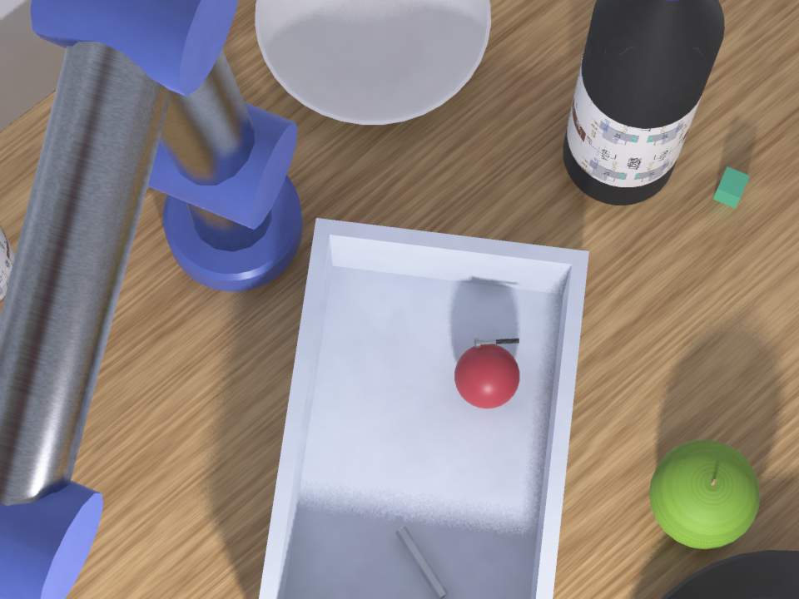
[INFO] the block seen at [731, 187] camera distance (m): 1.46
[INFO] camera range to pixel [304, 8] (m): 1.52
[INFO] depth to the ball seen at [487, 376] (m): 1.39
[INFO] 3D dist the bolt seen at [494, 342] to the ball seen at [487, 376] (m): 0.03
[INFO] distance from camera to the bolt seen at [494, 342] (m): 1.40
